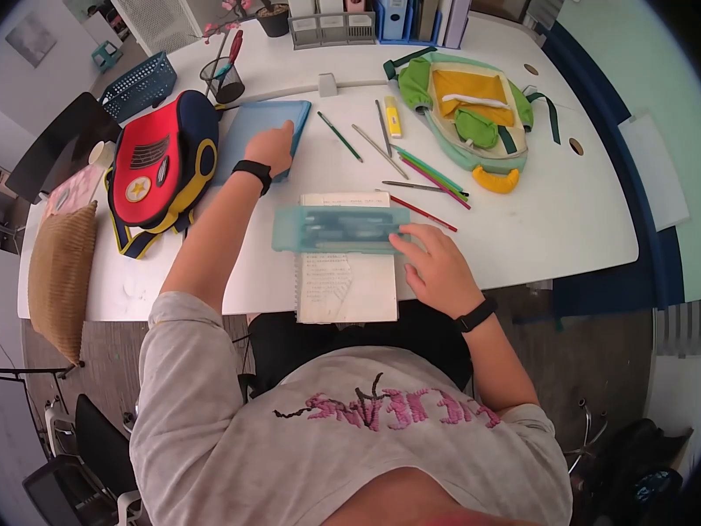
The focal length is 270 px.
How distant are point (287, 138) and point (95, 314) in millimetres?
661

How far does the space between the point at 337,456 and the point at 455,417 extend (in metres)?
0.15

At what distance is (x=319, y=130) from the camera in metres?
0.52

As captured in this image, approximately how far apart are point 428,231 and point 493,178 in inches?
9.27

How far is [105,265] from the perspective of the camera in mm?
475

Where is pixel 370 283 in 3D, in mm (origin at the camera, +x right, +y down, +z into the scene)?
(30, 31, 405)

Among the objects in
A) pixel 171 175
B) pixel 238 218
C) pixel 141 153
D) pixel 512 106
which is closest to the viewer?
pixel 238 218

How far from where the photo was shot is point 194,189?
1.495 ft

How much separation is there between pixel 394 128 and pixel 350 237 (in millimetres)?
280

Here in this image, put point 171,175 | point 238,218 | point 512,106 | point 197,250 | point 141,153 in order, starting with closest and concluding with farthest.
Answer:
point 197,250 < point 238,218 < point 171,175 < point 141,153 < point 512,106

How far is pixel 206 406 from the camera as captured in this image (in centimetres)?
19.5

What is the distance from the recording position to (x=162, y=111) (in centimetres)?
46.5

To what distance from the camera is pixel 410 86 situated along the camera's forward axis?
0.48 m

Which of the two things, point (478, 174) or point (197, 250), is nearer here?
point (197, 250)

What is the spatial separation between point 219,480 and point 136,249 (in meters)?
0.53

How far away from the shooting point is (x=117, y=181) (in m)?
0.39

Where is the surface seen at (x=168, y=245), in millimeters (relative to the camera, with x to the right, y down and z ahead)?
(-392, -41, 485)

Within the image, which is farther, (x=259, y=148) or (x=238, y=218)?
(x=259, y=148)

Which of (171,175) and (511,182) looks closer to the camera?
(171,175)

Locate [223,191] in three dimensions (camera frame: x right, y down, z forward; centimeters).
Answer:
(-18.0, -10.4, 34.7)

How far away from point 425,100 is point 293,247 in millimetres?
410

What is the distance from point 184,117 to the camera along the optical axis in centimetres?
39.5

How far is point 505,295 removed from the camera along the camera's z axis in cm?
120.8
